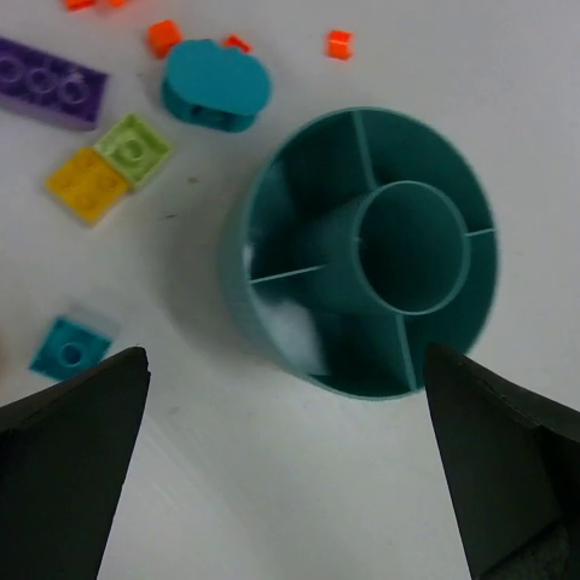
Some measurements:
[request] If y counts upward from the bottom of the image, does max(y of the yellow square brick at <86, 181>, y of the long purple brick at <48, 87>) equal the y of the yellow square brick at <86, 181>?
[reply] no
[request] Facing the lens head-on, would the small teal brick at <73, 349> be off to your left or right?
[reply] right
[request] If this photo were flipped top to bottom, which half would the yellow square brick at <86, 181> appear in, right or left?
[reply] left
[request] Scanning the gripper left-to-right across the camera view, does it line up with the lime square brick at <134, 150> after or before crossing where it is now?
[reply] before
